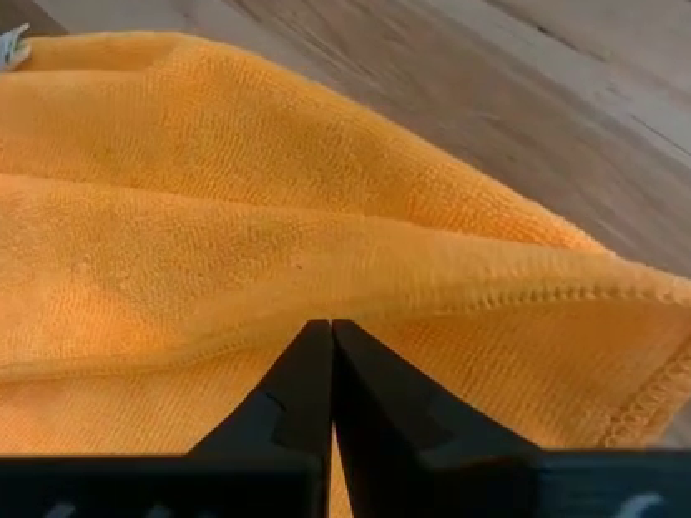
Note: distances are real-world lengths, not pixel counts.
What distance is there between pixel (211, 196) and pixel (50, 112)?
Answer:
approximately 7.0 cm
For this image, determine the depth of the orange cloth at (158, 215).
Answer:
approximately 16.9 cm
